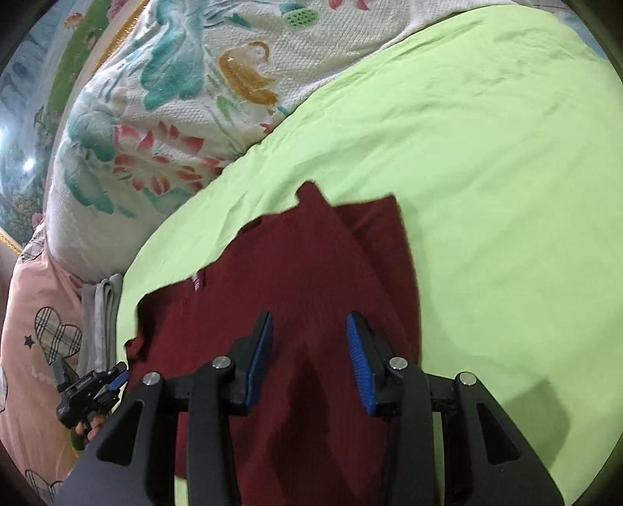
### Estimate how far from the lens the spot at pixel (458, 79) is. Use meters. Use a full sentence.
The spot at pixel (458, 79) is at a depth of 0.173 meters.

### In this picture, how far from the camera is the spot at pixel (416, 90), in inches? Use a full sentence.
The spot at pixel (416, 90) lies at roughly 7.9 inches from the camera.

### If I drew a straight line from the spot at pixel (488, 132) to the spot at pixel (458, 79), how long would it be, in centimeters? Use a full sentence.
The segment joining the spot at pixel (488, 132) and the spot at pixel (458, 79) has a length of 11.0 centimeters.

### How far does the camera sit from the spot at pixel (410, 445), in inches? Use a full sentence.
The estimated depth of the spot at pixel (410, 445) from the camera is 1.7 inches.

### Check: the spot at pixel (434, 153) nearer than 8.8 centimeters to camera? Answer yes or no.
No

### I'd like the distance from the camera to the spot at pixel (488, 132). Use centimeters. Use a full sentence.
The spot at pixel (488, 132) is at a depth of 13.3 centimeters.

